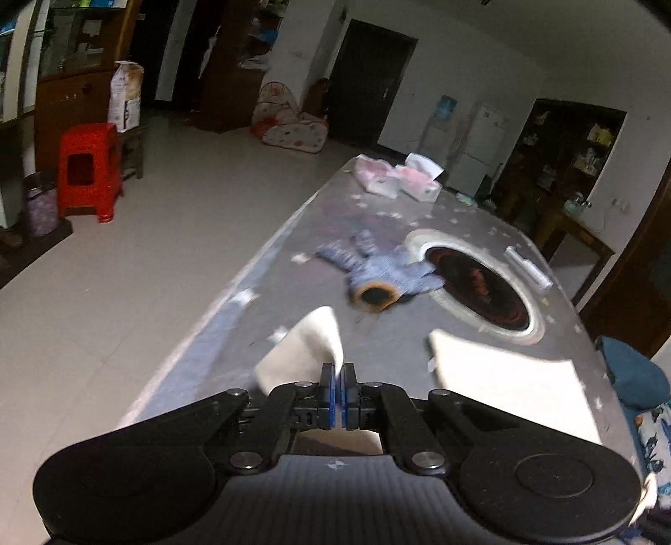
Tell me the distance from the camera to the red stool located at (87, 167). In metres, please. Format: JSON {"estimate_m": 1.14}
Tell me the distance from the camera to the round black cooktop located at (482, 289). In metres, please. Format: JSON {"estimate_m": 0.53}
Tell me the distance from the camera to the blue knitted glove located at (381, 273). In metres, please. Format: JSON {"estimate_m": 0.36}
Tell me the distance from the camera to the spot at (256, 227). In metres, please. Format: JSON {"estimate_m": 1.76}
Tell me the distance from the camera to the spot at (448, 307). In metres, please. Format: JSON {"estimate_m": 0.43}
Tell me the distance from the camera to the spot at (391, 147). In metres, please. Format: JSON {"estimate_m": 4.44}
